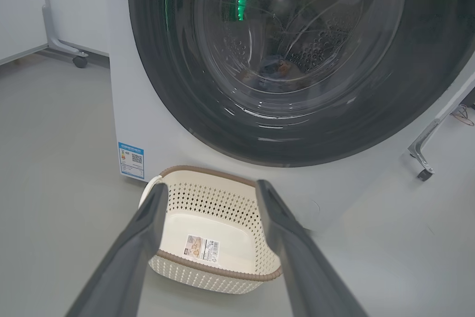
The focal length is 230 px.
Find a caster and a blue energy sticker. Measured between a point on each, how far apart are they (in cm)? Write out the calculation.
Caster: pixel (79, 60), depth ≈ 90.4 cm
Blue energy sticker: pixel (130, 153), depth ≈ 51.3 cm
Offset across the image ≈ 53.0 cm
Depth offset = 90.4 - 51.3 = 39.1 cm
Straight-line distance = √(offset across the image² + depth offset²) = √(53.0² + 39.1²) = 65.9 cm
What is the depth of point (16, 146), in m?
0.535
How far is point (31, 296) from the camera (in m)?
0.360
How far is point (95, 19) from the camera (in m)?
0.842
